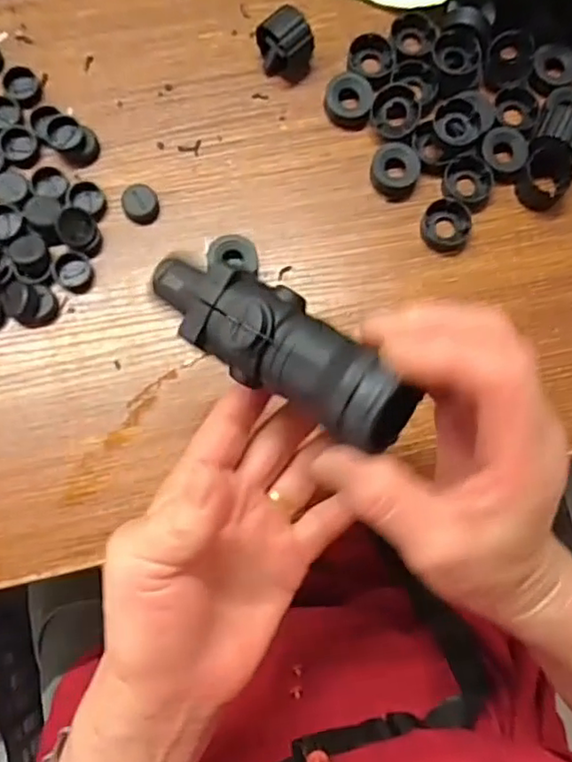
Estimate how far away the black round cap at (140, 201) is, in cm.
37.5
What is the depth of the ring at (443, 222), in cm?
38.7
